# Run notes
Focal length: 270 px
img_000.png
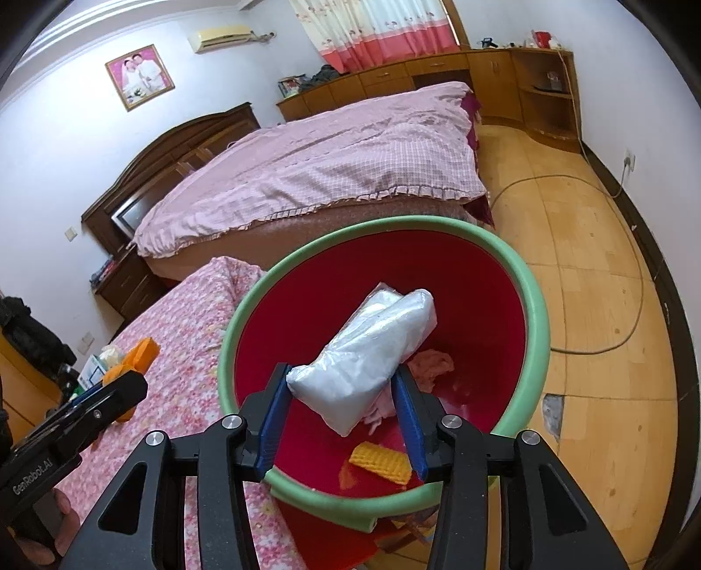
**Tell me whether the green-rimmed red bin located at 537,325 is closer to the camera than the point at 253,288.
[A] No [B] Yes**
B

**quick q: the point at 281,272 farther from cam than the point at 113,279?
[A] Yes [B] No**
B

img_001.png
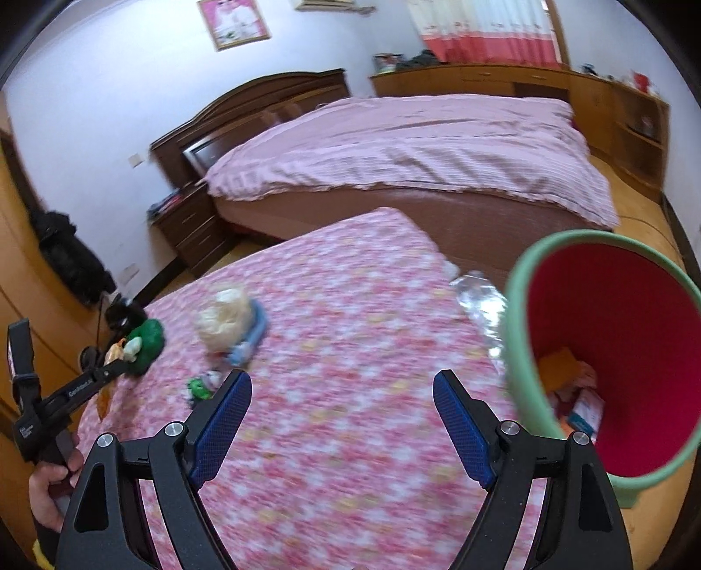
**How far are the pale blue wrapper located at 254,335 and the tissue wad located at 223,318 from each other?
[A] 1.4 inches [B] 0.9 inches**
A

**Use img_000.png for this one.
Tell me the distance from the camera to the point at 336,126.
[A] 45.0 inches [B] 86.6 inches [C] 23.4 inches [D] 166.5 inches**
A

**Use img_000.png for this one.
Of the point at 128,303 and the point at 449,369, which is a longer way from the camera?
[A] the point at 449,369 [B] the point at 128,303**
B

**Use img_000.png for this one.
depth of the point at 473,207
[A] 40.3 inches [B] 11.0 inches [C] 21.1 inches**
C

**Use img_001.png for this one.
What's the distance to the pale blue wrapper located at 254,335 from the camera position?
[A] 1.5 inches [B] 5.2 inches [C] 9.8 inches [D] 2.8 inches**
C

